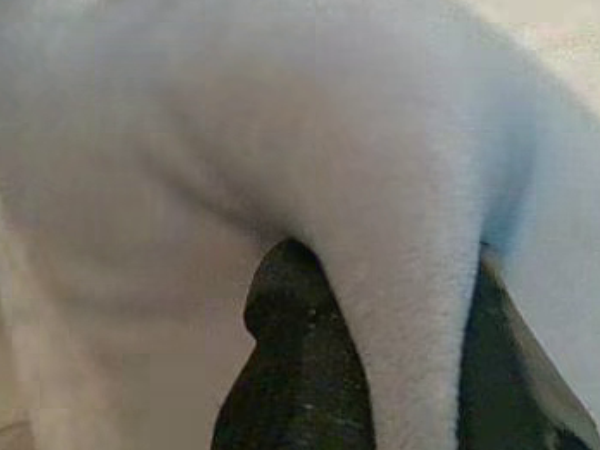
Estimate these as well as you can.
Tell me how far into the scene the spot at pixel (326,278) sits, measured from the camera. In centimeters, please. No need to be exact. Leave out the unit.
7
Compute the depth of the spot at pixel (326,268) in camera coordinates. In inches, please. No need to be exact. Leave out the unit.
3
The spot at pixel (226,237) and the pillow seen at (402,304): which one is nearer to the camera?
pillow seen at (402,304)
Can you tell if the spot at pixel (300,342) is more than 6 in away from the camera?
no
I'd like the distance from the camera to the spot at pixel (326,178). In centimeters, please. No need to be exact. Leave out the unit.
8
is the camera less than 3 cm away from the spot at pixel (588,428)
no
